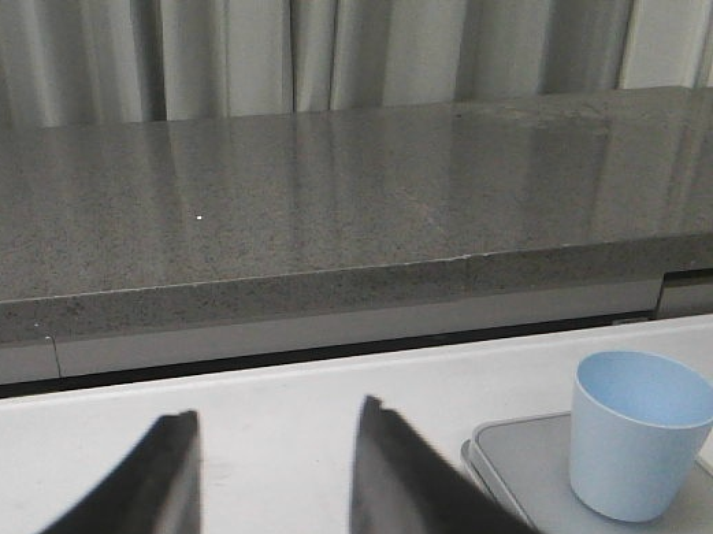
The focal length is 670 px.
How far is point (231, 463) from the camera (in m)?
0.516
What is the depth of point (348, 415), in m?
0.563
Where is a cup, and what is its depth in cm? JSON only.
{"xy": [635, 466], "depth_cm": 37.7}
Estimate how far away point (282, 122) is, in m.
1.089
